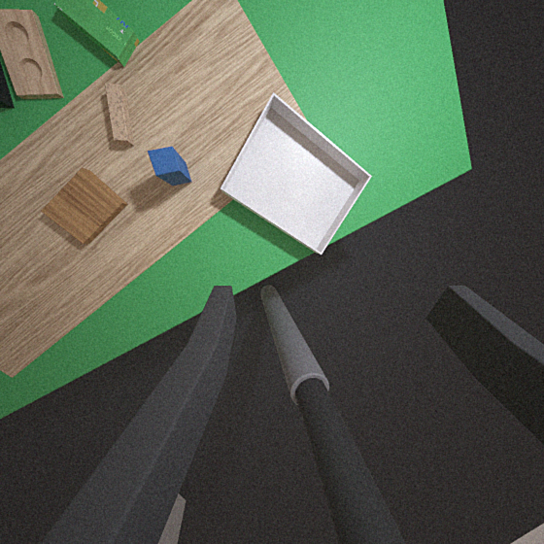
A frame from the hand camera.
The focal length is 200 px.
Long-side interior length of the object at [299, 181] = 197mm
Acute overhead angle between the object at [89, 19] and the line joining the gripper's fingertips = 37°
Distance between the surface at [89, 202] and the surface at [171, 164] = 151mm
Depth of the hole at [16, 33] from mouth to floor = 6mm
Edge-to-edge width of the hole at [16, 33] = 25mm
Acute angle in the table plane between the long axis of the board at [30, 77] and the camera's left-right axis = 83°
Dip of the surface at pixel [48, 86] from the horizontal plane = 0°
